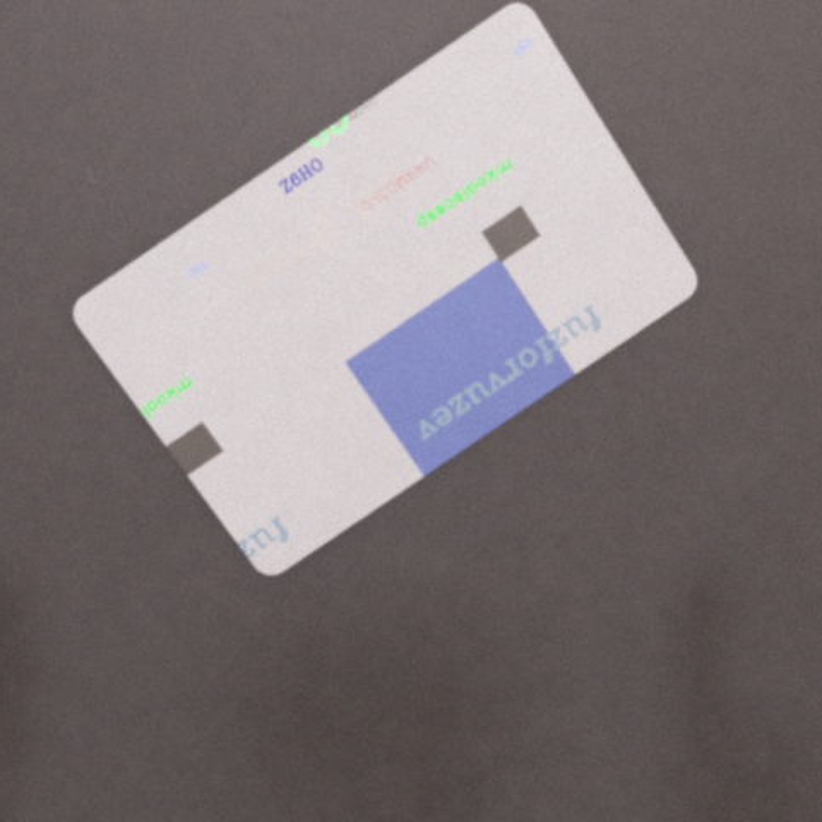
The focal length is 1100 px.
Check the distance from my fingertips to the card seen at (389,291). Round it. Say it as you would aloud.
Eight centimetres
Operator question: how far should I jog the arm left/right and up/down to center on the surface at (793,245)? Round it. Say it as you would aloud.
Seven centimetres to the right; one centimetre up
Estimate how far from the lens the surface at (793,245) is. Round it. Say it as you would aloud.
Eighteen centimetres
